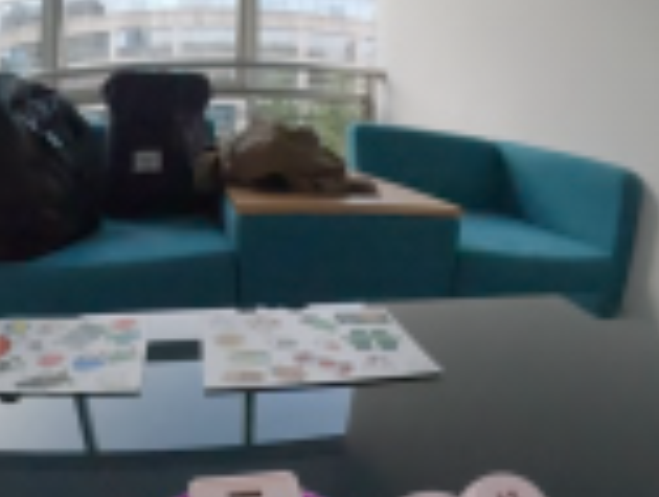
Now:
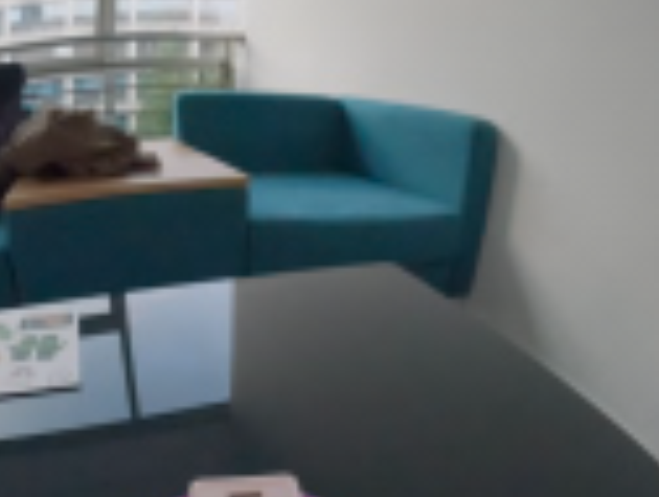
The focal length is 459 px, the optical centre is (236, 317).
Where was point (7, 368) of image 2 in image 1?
[357, 357]
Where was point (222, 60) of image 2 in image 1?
[362, 95]
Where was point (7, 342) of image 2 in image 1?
[338, 334]
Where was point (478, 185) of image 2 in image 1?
[627, 233]
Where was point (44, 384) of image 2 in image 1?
[408, 372]
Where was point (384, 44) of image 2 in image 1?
[535, 92]
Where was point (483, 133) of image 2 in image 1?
[631, 184]
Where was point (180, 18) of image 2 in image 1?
[321, 50]
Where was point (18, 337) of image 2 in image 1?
[344, 330]
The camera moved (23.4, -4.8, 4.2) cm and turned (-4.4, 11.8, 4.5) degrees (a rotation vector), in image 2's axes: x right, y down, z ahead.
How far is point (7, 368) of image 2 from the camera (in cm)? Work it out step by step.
Match in image 1: (357, 357)
Lens distortion: too large to triangulate
Estimated depth ~ 37.9 cm
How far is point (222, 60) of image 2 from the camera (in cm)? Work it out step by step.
Match in image 1: (362, 95)
Lens distortion: too large to triangulate
Estimated depth ~ 251.3 cm
